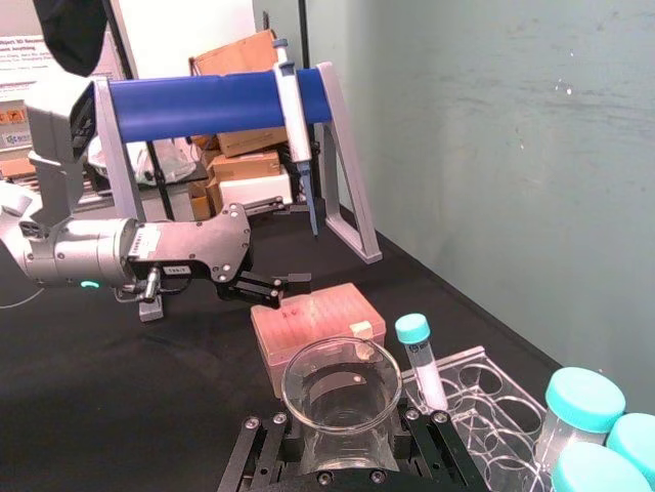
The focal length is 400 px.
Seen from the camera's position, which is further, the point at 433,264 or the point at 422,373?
the point at 433,264

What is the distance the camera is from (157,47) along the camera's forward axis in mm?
2143

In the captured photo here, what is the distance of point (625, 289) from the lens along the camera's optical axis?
0.677m

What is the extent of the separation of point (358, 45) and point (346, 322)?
116.3cm

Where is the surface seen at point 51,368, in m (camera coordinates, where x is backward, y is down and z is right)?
(-0.422, 0.128, -0.290)

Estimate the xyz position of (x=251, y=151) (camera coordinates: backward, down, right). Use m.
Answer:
(-1.731, -0.413, -0.321)

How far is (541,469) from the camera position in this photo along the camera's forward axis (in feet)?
0.758

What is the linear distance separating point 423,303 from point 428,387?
229 millimetres

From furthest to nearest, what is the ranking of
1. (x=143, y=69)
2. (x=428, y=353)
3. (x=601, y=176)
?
1. (x=143, y=69)
2. (x=601, y=176)
3. (x=428, y=353)

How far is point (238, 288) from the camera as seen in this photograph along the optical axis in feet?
1.008

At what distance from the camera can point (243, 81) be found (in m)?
0.482

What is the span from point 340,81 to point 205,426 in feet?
4.475

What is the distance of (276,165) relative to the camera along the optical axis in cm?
166.4

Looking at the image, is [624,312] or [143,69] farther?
[143,69]

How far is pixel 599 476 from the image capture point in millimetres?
169

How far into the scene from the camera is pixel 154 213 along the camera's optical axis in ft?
3.911

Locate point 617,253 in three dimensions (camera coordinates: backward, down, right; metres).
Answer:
(-0.675, 0.011, 0.493)

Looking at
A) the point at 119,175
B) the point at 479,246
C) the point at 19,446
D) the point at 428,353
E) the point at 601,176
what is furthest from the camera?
the point at 479,246

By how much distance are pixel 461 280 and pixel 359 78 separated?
2.429 ft

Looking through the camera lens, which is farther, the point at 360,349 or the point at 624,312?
the point at 624,312

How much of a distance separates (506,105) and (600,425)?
0.762 metres

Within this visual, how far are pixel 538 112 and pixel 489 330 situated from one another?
510mm

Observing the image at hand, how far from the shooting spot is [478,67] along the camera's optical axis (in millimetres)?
858
